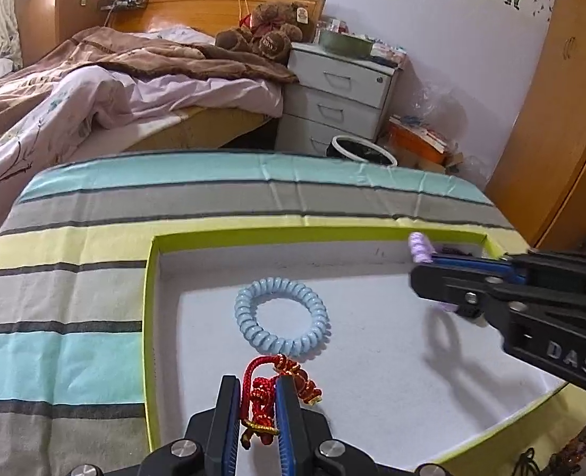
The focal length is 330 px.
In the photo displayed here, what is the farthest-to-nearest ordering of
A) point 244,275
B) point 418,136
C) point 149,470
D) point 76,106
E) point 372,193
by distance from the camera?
point 418,136, point 76,106, point 372,193, point 244,275, point 149,470

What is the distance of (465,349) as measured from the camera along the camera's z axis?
19.6cm

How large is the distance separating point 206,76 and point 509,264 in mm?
1029

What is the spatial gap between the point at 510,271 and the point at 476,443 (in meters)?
0.09

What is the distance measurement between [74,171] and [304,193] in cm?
23.3

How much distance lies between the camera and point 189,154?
323 mm

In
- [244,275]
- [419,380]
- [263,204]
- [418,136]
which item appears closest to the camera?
[419,380]

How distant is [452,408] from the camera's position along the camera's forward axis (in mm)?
158

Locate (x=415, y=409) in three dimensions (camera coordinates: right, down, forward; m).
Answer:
(0.071, 0.091, 0.154)

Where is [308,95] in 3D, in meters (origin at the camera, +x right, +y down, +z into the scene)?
(0.072, -0.566, 1.203)

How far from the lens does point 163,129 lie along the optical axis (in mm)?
746

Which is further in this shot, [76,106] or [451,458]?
[76,106]

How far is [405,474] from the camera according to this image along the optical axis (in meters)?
0.07

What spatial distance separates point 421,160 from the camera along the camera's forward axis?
138.5 centimetres

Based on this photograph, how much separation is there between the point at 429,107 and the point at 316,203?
141.3 cm

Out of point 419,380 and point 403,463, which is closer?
point 403,463

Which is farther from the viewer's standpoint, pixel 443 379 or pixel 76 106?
pixel 76 106

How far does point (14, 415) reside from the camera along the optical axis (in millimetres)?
97

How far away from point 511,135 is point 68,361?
5.836 feet

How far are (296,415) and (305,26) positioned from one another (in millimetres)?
1566

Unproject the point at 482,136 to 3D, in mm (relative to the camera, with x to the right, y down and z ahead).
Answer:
(954, -552, 1405)

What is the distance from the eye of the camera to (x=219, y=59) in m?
1.15

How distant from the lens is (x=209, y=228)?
24.2 cm
